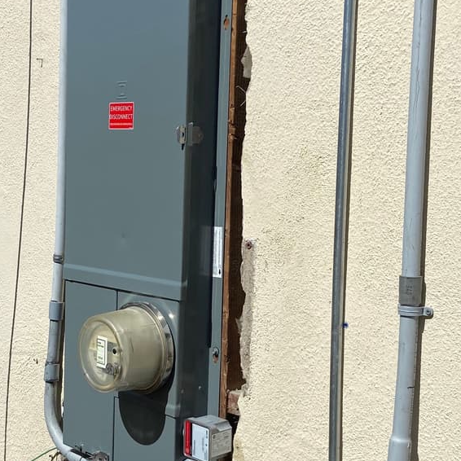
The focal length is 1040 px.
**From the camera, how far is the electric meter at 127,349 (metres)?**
1.81 m

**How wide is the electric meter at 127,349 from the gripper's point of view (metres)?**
0.17 m

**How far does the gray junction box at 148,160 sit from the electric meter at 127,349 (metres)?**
0.35 m

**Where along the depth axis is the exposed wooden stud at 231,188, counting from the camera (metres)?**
1.87 m

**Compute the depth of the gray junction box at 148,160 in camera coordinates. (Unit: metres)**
1.89 m

